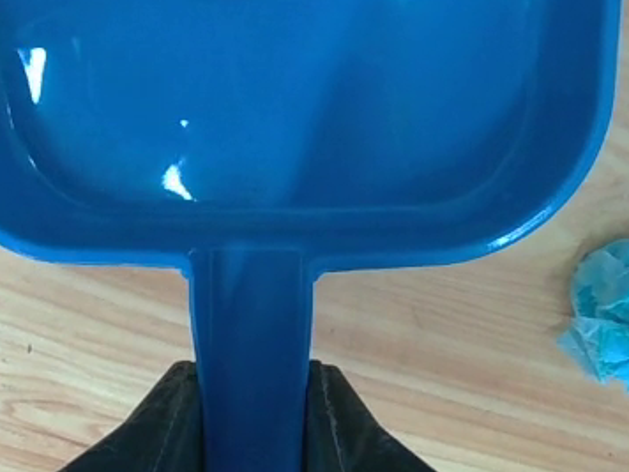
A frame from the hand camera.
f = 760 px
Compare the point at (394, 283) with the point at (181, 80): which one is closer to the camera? the point at (181, 80)
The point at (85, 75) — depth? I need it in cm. 14.7cm
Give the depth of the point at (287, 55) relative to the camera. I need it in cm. 14.9cm
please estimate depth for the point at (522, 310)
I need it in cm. 19.3cm
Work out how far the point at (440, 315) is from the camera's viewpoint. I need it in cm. 19.2cm
